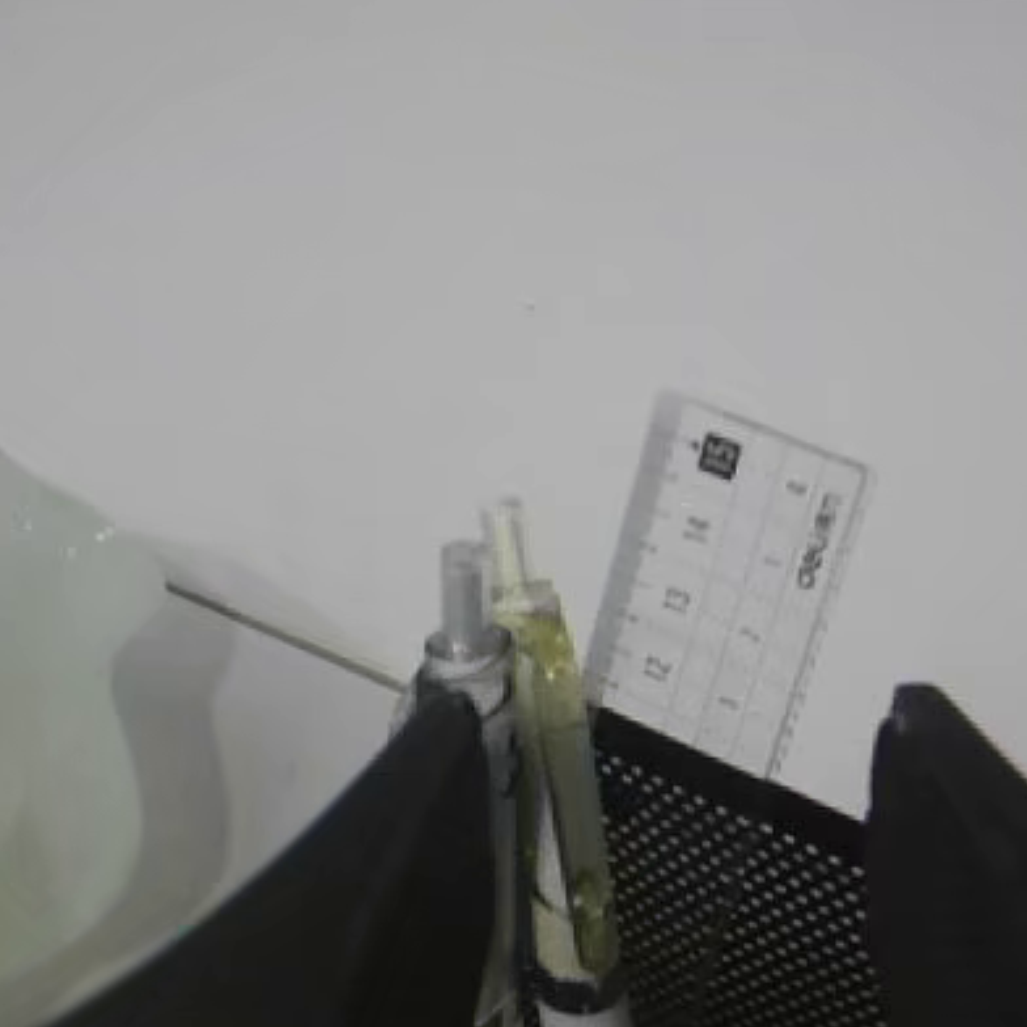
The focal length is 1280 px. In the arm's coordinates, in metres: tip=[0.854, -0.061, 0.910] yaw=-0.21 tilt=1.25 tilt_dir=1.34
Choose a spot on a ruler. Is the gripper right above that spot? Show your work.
Ruler: at (742, 517)
Spot straight below the gripper: (650, 1010)
Gap right in the picture ≈ 0.010 m
Gap up in the picture ≈ 0.038 m
Picture right, in the arm's axes = (cos(yaw), sin(yaw)) = (cos(-0.21), sin(-0.21)) = (0.978, -0.208)
Picture up, in the arm's axes = (-sin(yaw), cos(yaw)) = (0.208, 0.978)
Move = gap right · picture right + gap up · picture up = 0.010 · (0.978, -0.208) + 0.038 · (0.208, 0.978) = (0.018, 0.035) m
Target = tip + move = (0.854, -0.061) + (0.018, 0.035) = (0.872, -0.026) m
Distance to move = √(0.018² + 0.035²) = 0.039 m
Lined up (within 0.02 m)? 0.039 ≥ 0.02, so no
